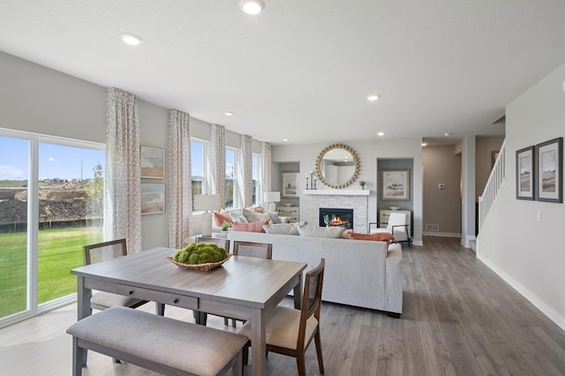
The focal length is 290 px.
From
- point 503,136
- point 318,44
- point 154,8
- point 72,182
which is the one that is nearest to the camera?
point 154,8

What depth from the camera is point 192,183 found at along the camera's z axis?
17.8 feet

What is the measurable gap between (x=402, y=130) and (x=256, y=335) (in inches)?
234

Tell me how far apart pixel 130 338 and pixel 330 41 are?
2698 millimetres

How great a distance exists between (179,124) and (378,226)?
5.45 m

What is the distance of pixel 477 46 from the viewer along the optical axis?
8.47 ft

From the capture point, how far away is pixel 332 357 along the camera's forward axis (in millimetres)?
2372

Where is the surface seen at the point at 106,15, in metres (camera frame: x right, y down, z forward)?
(-1.32, -1.30, 2.15)

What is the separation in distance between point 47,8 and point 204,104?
2.49m

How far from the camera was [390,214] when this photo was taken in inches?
291

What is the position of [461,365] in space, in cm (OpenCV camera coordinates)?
(143, 141, 226)

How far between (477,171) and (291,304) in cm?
661

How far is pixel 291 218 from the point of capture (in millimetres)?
8148

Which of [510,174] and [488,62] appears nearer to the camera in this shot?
[488,62]

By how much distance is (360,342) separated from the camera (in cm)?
261

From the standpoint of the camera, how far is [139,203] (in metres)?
4.07

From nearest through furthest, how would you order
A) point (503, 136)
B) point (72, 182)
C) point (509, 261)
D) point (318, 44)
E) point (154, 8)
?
1. point (154, 8)
2. point (318, 44)
3. point (72, 182)
4. point (509, 261)
5. point (503, 136)

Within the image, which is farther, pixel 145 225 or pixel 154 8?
pixel 145 225

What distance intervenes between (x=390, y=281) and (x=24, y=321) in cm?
387

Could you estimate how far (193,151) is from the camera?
563cm

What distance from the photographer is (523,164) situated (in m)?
3.87

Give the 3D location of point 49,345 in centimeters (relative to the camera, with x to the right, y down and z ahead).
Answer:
(-206, 139, 253)

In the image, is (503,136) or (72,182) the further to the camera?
(503,136)
